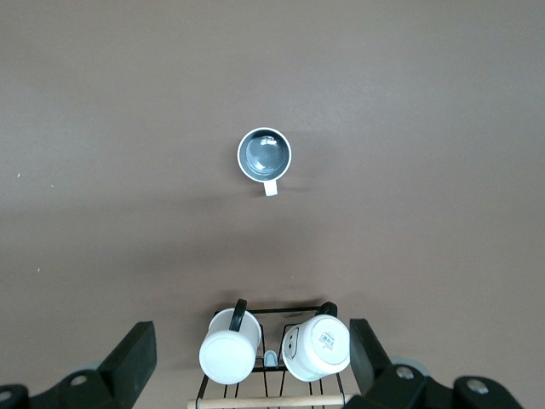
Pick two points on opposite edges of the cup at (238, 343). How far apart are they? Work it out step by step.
Physical size ~ 8.4 cm
Edges: (206, 335), (257, 348)
Size in the image = sqrt((257 - 206)**2 + (348 - 335)**2) = 53 px
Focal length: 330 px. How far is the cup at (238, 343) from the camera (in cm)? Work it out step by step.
Distance from the camera = focal length * physical size / size in the image = 330 * 8.4 / 53 = 52.3 cm
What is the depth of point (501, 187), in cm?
59.2
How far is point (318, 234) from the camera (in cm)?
61.8
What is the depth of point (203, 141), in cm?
59.1
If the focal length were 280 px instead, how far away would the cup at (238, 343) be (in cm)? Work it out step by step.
Distance from the camera = focal length * physical size / size in the image = 280 * 8.4 / 53 = 44.4 cm
